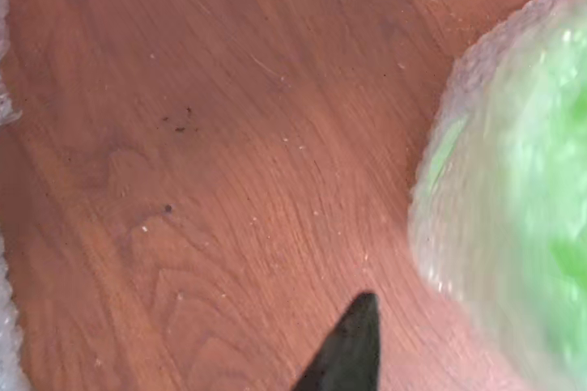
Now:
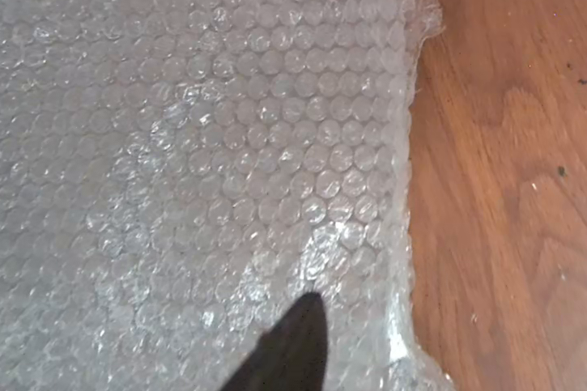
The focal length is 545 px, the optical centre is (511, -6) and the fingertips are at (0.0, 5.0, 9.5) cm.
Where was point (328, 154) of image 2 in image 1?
out of view
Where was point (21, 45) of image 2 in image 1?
out of view
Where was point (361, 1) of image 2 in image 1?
out of view
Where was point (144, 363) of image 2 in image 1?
out of view
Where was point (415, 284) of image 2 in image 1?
[30, 351]
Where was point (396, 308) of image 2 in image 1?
out of view
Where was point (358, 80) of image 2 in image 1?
out of view
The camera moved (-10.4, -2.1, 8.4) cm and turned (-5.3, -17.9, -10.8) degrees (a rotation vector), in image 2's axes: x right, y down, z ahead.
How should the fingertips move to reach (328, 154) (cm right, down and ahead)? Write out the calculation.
Same point in image 1: out of view, so can't triangulate
Depth by eye ≈ 21.4 cm
Right of the camera ≈ -7.2 cm
Down from the camera ≈ 5.9 cm
Offset = (right, down, depth) - fingertips = (-7.2, 5.9, 21.4) - (0.0, 5.0, 9.5) = (-7.2, 0.9, 11.9) cm
If I closed now, would that point be between the fingertips? no
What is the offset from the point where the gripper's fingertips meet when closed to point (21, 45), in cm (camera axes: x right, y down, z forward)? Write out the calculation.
Same point in image 1: out of view, so can't triangulate
Depth by eye ≈ 23.7 cm
Right of the camera = (x - centre x) × depth / focal length = (21 - 511) × 23.7 / 545 = -21.3 cm
Down from the camera = (y - centre y) × depth / focal length = (45 - (-6)) × 23.7 / 545 = 2.2 cm
Offset = (right, down, depth) - fingertips = (-21.3, 2.2, 23.7) - (0.0, 5.0, 9.5) = (-21.3, -2.8, 14.2) cm
If I closed now, would that point be between the fingertips? no
